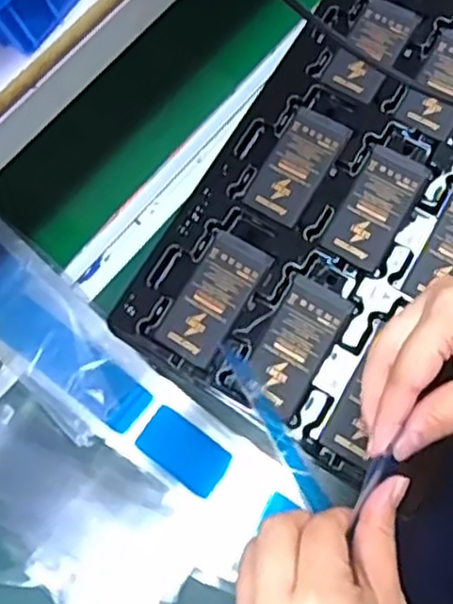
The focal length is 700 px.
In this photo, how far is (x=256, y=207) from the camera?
1.546 ft

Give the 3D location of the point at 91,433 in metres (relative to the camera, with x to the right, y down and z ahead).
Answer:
(-0.106, 0.102, 0.599)

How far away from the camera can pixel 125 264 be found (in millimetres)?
641

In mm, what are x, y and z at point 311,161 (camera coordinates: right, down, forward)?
(58, -97, 472)

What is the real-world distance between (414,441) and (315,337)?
0.390 feet

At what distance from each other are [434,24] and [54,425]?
43.3 cm

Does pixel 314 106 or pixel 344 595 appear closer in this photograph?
pixel 344 595

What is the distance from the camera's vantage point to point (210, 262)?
0.467 m

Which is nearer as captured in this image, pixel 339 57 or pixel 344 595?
pixel 344 595

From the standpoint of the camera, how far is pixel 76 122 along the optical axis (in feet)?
2.153

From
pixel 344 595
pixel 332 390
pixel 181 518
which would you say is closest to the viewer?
pixel 344 595

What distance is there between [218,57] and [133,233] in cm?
18.4

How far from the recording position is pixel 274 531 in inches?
12.99

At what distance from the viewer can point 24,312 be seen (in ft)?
2.061

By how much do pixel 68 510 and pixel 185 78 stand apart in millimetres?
386

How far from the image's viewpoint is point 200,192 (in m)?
0.474

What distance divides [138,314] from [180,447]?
168mm

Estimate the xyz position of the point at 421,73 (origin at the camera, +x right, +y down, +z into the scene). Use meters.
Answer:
(0.138, -0.161, 0.472)

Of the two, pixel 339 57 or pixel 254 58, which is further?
pixel 254 58

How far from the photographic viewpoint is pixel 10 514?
607mm

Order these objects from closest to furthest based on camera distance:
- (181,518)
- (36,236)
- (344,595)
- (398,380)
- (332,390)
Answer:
1. (344,595)
2. (398,380)
3. (332,390)
4. (181,518)
5. (36,236)

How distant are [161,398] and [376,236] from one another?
0.794 ft

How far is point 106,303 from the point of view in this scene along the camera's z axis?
2.061ft
